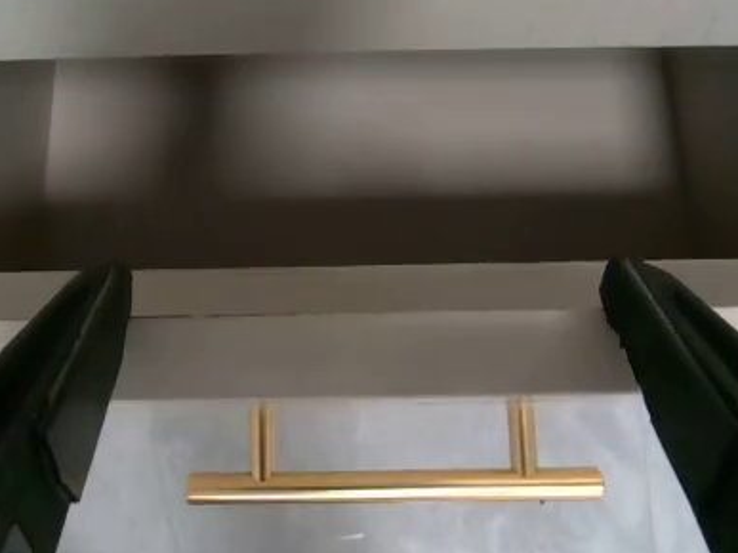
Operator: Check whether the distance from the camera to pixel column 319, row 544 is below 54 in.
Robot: yes
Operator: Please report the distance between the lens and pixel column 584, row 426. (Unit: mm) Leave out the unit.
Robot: 633
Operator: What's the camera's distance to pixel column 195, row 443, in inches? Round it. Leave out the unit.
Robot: 24
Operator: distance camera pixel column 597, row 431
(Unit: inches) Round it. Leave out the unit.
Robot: 25
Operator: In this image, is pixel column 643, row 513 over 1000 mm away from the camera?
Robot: no
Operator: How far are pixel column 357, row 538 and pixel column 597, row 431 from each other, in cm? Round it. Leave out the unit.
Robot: 26
